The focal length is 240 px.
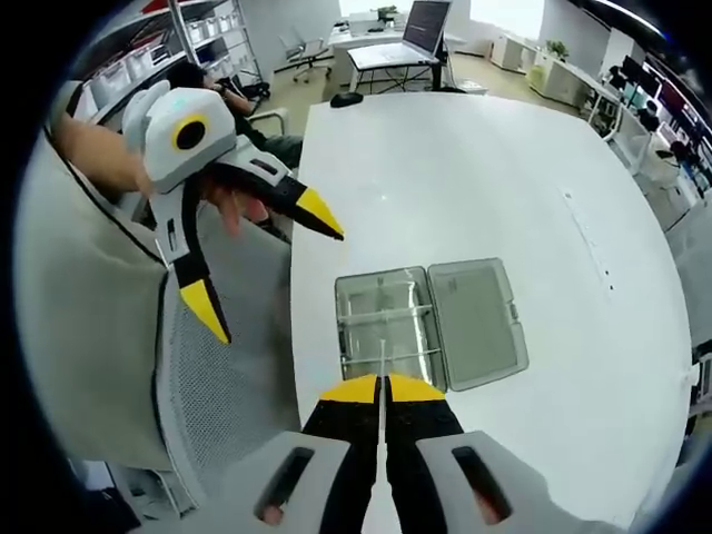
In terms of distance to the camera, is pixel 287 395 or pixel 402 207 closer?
pixel 287 395

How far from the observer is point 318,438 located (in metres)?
0.053

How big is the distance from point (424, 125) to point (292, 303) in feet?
1.679

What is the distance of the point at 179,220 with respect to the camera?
0.404 ft

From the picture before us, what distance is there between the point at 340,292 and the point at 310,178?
10.87 inches

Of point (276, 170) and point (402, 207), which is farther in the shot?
point (402, 207)

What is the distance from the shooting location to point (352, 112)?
55.0cm

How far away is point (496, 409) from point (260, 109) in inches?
136.89

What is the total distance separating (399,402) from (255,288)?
0.304 m

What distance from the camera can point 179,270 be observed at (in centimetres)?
12.2

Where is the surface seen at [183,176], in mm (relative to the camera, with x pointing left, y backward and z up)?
(145, -122, 71)

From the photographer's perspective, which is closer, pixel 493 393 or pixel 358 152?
pixel 493 393

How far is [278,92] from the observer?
2473mm

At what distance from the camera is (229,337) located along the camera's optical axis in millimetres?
135

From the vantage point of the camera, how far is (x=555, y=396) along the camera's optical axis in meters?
0.238

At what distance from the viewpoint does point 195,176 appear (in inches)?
5.30

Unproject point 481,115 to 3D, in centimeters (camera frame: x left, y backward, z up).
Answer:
(-31.2, -52.6, 45.5)

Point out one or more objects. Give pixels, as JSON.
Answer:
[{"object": "grey mesh chair", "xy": [211, 389]}, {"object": "laptop", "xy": [414, 33]}, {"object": "divider", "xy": [383, 362]}]
